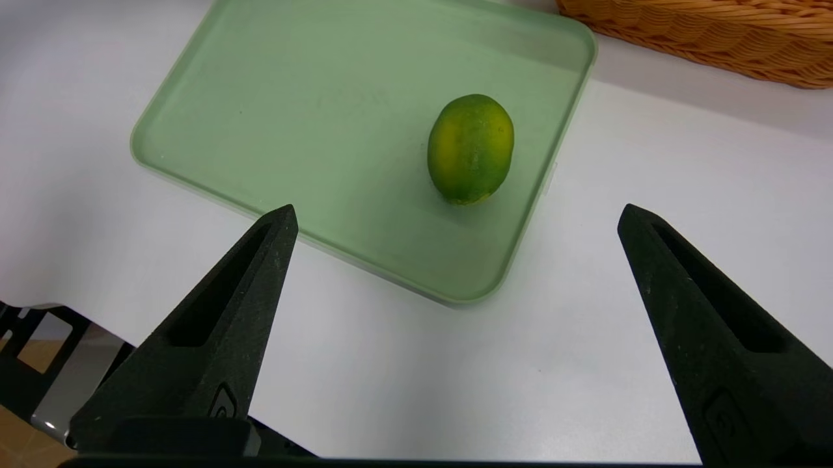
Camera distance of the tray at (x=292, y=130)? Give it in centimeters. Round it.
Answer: I'd estimate 39 cm.
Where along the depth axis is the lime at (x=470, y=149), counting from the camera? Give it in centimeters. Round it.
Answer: It's about 29 cm away.
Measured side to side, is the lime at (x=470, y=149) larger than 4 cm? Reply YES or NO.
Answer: YES
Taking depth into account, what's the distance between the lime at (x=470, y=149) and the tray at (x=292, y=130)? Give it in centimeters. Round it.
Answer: Close to 19 cm.
